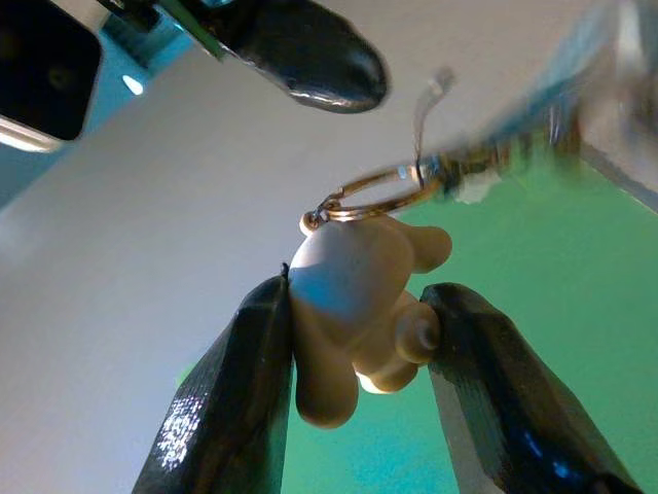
Depth reading at the small cream-coloured figure charm seen at (x=355, y=303)?
1) 154 mm
2) 88 mm
2) 88 mm
Point (x=505, y=376) closer than 100 mm to the lens?
1) Yes
2) No
1) Yes
the depth at point (x=401, y=322)?
1) 62 mm
2) 87 mm
2) 87 mm
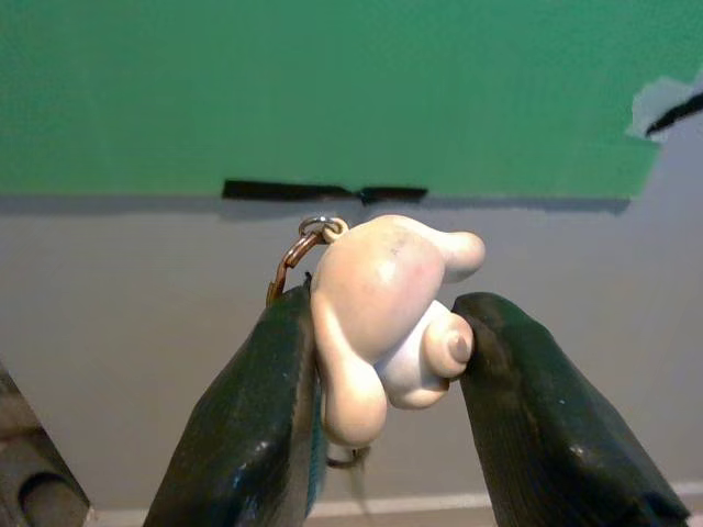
Depth reading at the cream keychain charm seen at (x=385, y=318)?
1) 116 mm
2) 80 mm
3) 169 mm
4) 55 mm
2) 80 mm
Point (x=605, y=126) closer than 630 mm to the lens?
1) No
2) Yes
2) Yes
the depth at point (x=509, y=145)?
1) 353 mm
2) 216 mm
3) 577 mm
4) 132 mm
1) 353 mm
